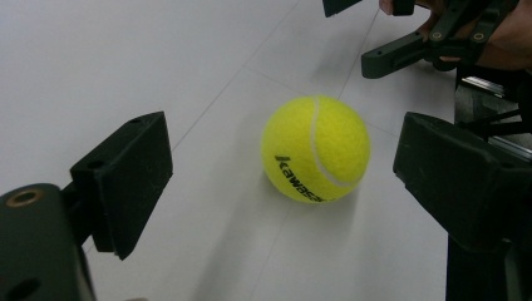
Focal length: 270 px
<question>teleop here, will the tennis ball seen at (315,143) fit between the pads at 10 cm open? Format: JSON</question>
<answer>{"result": true}</answer>
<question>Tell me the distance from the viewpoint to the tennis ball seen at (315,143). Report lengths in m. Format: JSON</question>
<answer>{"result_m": 0.141}</answer>
